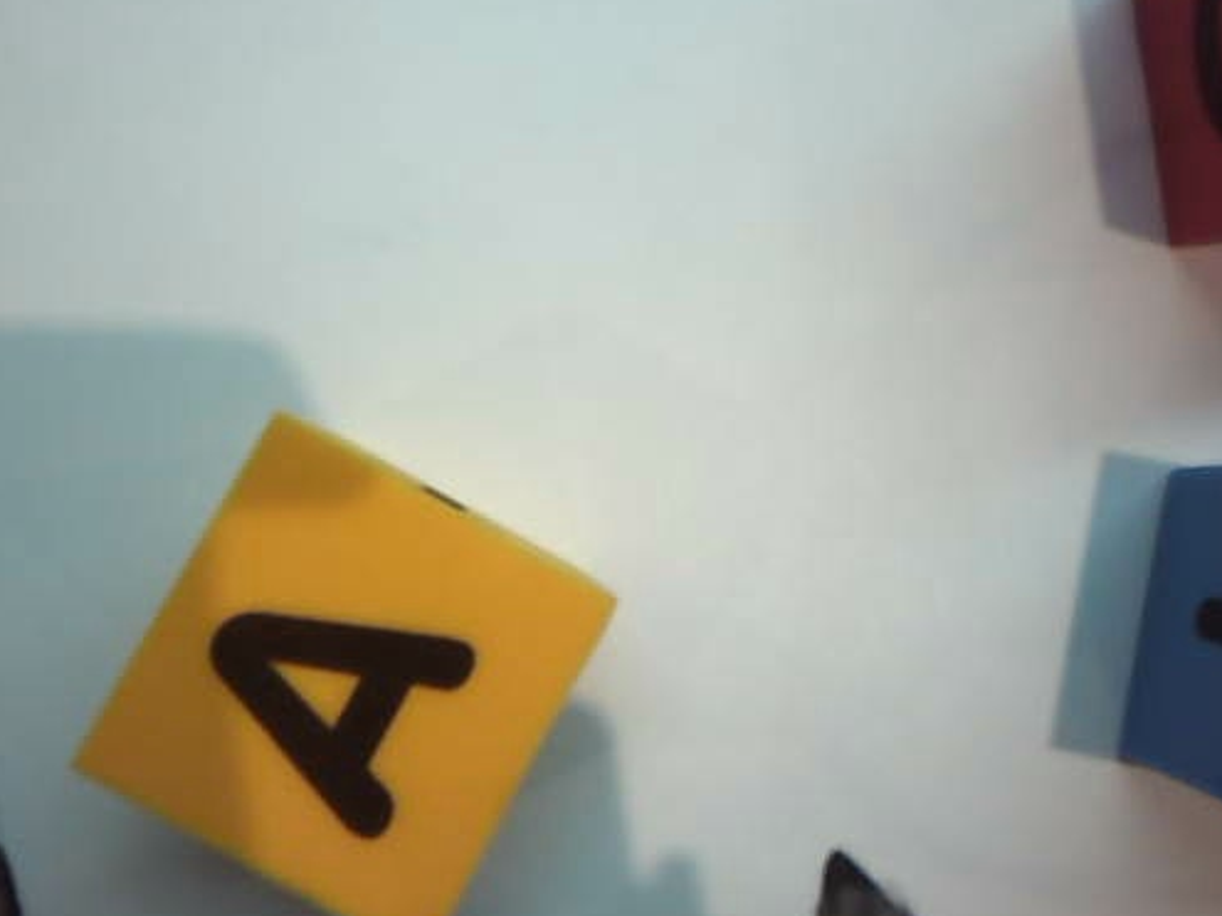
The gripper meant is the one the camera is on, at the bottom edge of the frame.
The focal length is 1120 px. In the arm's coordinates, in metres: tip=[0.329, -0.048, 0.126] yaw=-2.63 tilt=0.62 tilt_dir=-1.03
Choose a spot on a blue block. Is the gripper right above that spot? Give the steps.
Blue block: at (1208, 687)
Spot straight below the gripper: (448, 795)
Gap right in the image ≈ 0.112 m
Gap up in the image ≈ 0.013 m
Image right, in the arm's axes = (cos(yaw), sin(yaw)) = (cos(-2.63), sin(-2.63)) = (-0.872, -0.490)
Image up, in the arm's axes = (-sin(yaw), cos(yaw)) = (0.490, -0.872)
Move = gap right × image right + gap up × image up = 0.112 × (-0.872, -0.490) + 0.013 × (0.490, -0.872) = (-0.091, -0.066) m
New position = tip + move = (0.329, -0.048) + (-0.091, -0.066) = (0.238, -0.114) m
Length of the move = √((-0.091)² + (-0.066)²) = 0.112 m
Lined up (within 0.02 m)? 0.112 ≥ 0.02, so no
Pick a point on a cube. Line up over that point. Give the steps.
Cube: at (336, 699)
Spot straight below the gripper: (448, 795)
Gap right in the image ≈ -0.013 m
Gap up in the image ≈ 0.011 m
Image right, in the arm's axes = (cos(yaw), sin(yaw)) = (cos(-2.63), sin(-2.63)) = (-0.872, -0.490)
Image up, in the arm's axes = (-sin(yaw), cos(yaw)) = (0.490, -0.872)
Move = gap right × image right + gap up × image up = -0.013 × (-0.872, -0.490) + 0.011 × (0.490, -0.872) = (0.017, -0.003) m
New position = tip + move = (0.329, -0.048) + (0.017, -0.003) = (0.346, -0.051) m
Length of the move = √(0.017² + (-0.003)²) = 0.017 m
Already lined up (within 0.02 m)? 0.017 < 0.02, so yes
